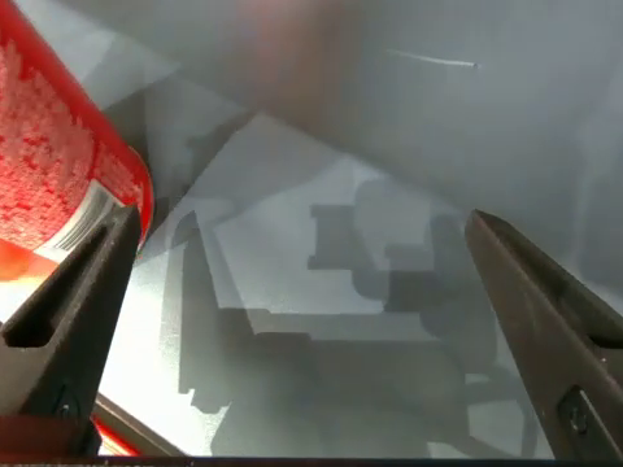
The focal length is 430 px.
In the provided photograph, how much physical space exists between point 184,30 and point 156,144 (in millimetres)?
62

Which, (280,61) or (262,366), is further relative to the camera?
(280,61)

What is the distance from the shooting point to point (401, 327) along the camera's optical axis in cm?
15.7

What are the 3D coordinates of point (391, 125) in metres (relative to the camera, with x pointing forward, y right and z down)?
(0.183, 0.034, -0.046)

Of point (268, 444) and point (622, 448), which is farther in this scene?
point (268, 444)

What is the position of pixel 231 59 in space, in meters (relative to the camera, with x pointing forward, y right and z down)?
(0.190, -0.037, -0.080)

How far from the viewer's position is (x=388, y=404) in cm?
14.9

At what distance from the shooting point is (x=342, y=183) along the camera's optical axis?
6.82 inches

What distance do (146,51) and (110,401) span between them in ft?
0.499

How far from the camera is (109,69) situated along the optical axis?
186mm

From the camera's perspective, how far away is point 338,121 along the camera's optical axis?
7.17 inches

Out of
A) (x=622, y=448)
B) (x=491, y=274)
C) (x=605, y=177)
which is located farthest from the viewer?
(x=605, y=177)

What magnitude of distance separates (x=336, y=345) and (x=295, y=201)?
0.058 metres

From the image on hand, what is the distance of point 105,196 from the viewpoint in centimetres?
12.2

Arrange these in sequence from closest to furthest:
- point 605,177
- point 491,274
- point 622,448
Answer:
point 622,448
point 491,274
point 605,177

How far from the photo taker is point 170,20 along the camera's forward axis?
0.195 meters

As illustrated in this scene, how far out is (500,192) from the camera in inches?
6.93

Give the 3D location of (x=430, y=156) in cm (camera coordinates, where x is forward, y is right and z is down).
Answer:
(17.9, 4.9, -3.2)

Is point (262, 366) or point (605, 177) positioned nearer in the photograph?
point (262, 366)

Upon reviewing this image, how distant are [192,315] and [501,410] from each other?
0.374 ft

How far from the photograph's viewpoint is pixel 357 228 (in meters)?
0.168

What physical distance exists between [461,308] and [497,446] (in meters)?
0.047

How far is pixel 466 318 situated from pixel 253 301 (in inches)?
3.10
